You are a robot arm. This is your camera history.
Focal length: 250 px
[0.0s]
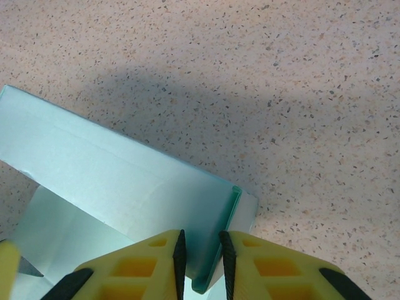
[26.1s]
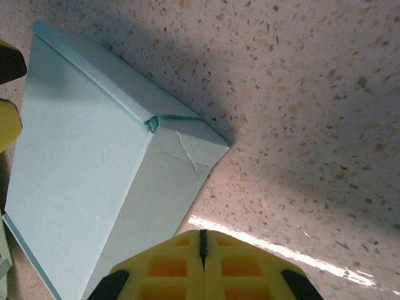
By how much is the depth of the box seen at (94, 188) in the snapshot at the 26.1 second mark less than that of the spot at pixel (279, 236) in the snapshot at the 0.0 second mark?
52 mm
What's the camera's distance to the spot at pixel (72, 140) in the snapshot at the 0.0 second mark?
~121 mm
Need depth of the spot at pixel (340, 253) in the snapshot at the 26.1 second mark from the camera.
~106 mm
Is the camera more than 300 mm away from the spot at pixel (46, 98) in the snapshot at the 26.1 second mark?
no
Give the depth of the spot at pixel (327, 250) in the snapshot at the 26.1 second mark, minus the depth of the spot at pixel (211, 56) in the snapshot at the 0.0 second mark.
-118 mm
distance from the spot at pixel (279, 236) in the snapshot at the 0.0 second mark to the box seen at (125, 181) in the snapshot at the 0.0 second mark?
~122 mm
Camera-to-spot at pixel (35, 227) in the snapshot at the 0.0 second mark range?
~229 mm
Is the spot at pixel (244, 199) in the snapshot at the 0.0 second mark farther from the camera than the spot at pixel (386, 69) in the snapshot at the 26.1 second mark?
yes
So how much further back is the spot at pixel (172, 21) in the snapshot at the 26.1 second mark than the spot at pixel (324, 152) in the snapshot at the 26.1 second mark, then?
~32 mm
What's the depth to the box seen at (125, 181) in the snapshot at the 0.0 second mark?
~109 mm
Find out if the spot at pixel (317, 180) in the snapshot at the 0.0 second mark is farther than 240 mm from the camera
no
